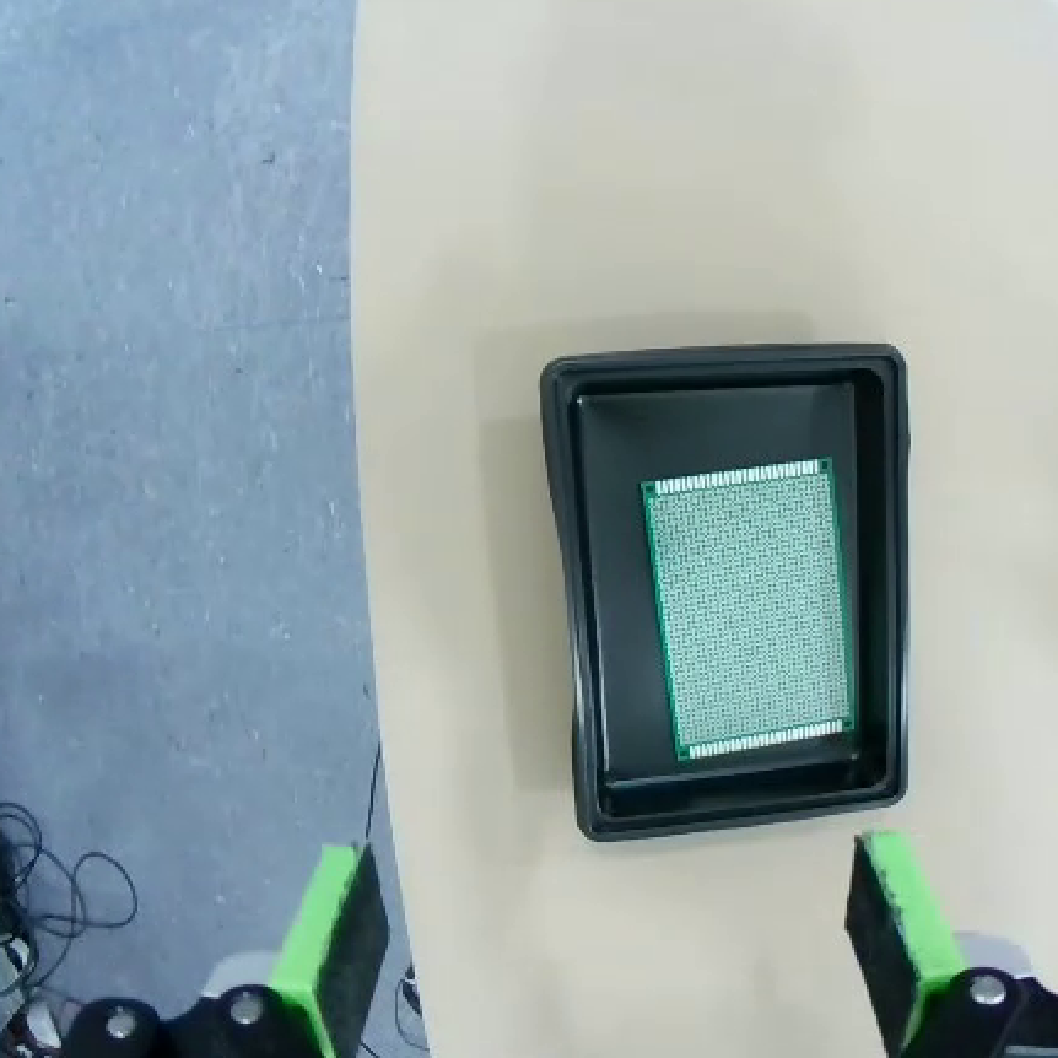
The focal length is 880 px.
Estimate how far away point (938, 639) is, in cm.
37.7
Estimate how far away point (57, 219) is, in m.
1.059
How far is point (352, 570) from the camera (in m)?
1.206
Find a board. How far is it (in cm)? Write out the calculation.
Pixel: (747, 610)
Edge pixels: (734, 468), (769, 744)
Span in the image = sqrt((769 - 734)^2 + (744 - 468)^2) = 278 px
Actual span: about 11.8 cm
Distance = focal length * actual span / span in the image = 880 * 11.8 / 278 = 37.4 cm
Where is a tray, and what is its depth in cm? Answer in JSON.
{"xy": [612, 610], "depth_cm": 35.5}
